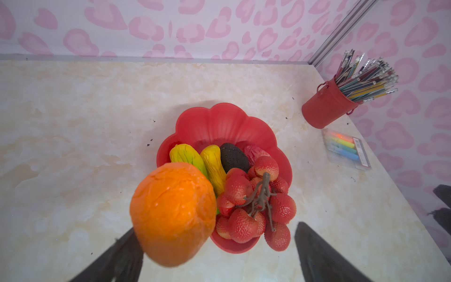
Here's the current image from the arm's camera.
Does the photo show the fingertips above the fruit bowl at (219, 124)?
No.
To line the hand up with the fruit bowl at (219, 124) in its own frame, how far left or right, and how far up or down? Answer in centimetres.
Move 0.3 cm right and 3.9 cm down.
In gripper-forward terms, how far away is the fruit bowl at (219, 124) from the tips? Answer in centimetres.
About 26.3 cm.
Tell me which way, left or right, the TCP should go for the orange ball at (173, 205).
I'd say left.
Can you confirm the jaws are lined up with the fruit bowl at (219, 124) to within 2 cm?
no
